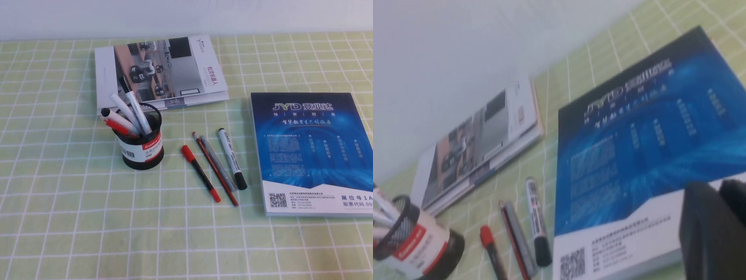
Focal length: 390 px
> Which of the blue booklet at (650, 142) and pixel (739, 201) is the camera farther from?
The blue booklet at (650, 142).
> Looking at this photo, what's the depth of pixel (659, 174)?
0.342 m.
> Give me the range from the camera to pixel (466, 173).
0.608 m.
